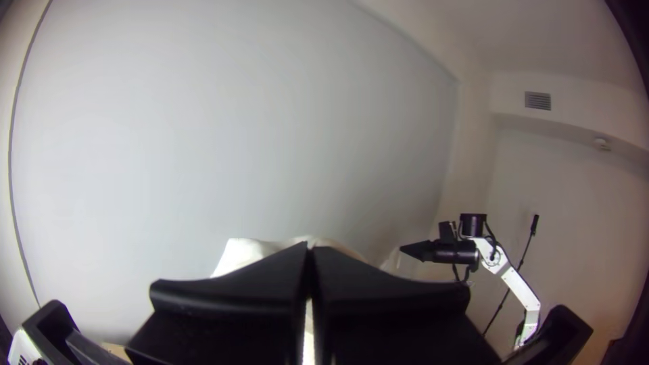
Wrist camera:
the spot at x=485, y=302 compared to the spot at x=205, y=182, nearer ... The spot at x=205, y=182
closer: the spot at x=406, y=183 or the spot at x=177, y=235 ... The spot at x=177, y=235
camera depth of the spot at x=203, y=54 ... 0.487 m
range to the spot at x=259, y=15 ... 0.516 m
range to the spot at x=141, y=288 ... 0.527 m
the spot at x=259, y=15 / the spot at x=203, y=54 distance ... 0.195 m
